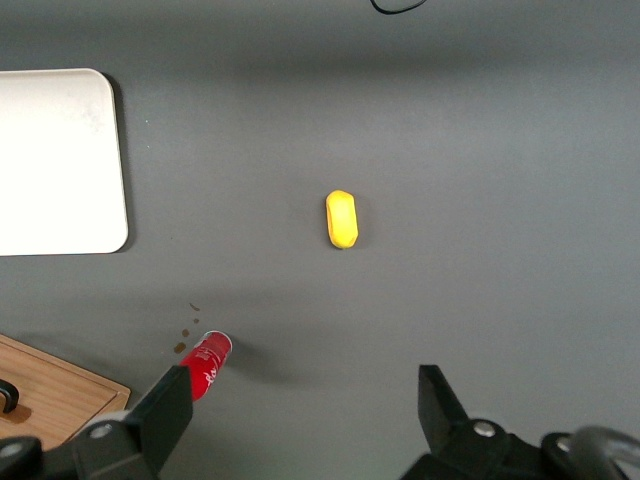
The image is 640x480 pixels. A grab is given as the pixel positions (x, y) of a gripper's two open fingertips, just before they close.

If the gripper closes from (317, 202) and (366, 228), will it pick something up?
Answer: Yes

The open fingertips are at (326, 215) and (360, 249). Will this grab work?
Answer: No

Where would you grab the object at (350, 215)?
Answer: [[322, 220], [362, 216]]

